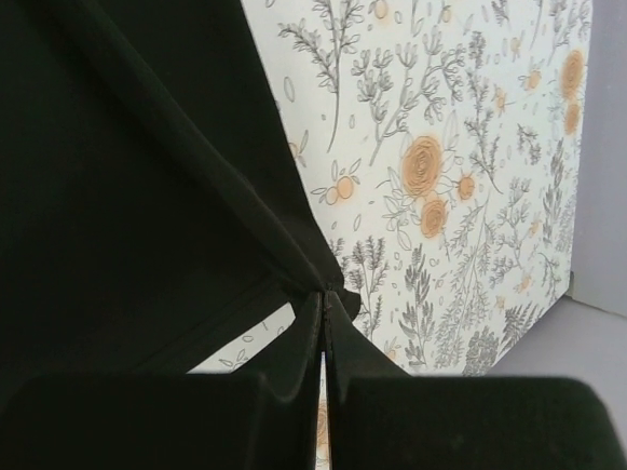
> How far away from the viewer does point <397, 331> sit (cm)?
30.4 centimetres
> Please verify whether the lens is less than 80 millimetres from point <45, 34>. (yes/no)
no
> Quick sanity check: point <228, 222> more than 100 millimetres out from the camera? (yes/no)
yes
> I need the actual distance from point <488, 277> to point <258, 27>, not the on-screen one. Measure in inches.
11.2 inches
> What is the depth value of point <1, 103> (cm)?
14.3 centimetres
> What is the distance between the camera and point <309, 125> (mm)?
212 millimetres
